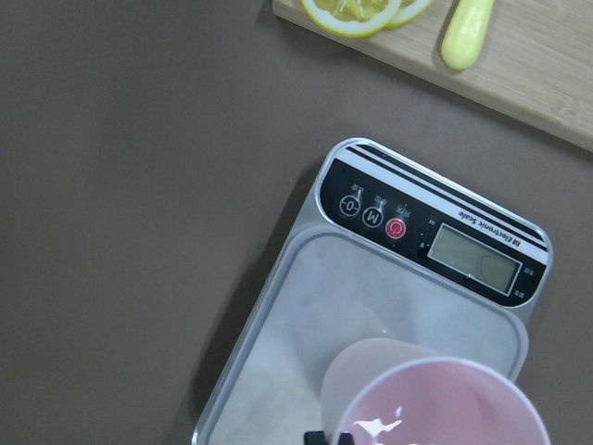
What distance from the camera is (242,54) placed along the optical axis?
25.4 cm

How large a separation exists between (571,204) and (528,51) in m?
0.10

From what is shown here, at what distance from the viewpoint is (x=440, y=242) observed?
24.2cm

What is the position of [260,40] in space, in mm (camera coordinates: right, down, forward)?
(-21, -109, 255)

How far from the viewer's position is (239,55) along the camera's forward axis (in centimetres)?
25.4

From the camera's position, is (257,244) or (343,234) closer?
(343,234)

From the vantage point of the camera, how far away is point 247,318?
10.06 inches

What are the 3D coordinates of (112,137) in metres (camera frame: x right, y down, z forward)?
(-0.106, -0.050, 0.248)

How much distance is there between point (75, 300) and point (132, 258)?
0.04m

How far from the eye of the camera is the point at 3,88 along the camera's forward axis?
0.795 ft

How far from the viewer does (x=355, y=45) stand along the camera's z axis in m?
0.25

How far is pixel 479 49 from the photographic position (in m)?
0.24

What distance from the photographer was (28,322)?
0.801 ft

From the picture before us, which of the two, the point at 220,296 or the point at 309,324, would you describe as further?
the point at 220,296

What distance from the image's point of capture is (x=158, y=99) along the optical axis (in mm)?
250

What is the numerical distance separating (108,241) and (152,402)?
0.319 ft

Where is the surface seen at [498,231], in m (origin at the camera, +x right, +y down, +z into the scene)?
(0.116, 0.004, 0.247)

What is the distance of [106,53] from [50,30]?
0.109 ft

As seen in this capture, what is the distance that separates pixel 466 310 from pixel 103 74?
0.801 feet

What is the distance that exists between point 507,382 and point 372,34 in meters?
0.19
